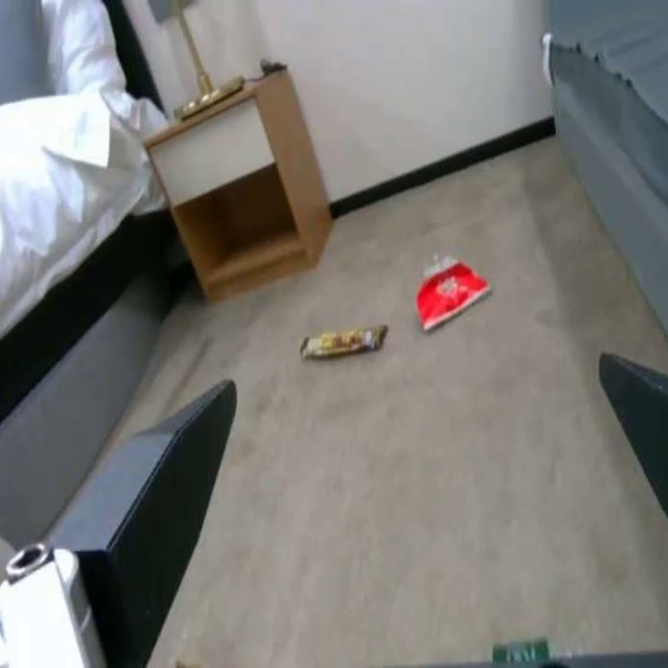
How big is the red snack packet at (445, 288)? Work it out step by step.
Real span ≈ 14.3 cm
Opposite edges: (417, 308), (473, 271)
Span in pixels = √((473 - 417)² + (308 - 271)²) = 67 px
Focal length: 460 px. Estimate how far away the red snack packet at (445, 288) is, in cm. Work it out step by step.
Distance from the camera = focal length · real span / span in pixels = 460 · 14.3 / 67 = 98.2 cm
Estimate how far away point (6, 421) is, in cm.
93.5
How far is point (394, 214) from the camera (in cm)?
153.2
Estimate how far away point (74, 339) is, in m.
1.124
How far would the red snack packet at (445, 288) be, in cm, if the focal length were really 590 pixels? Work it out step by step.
Distance from the camera = focal length · real span / span in pixels = 590 · 14.3 / 67 = 125.9 cm
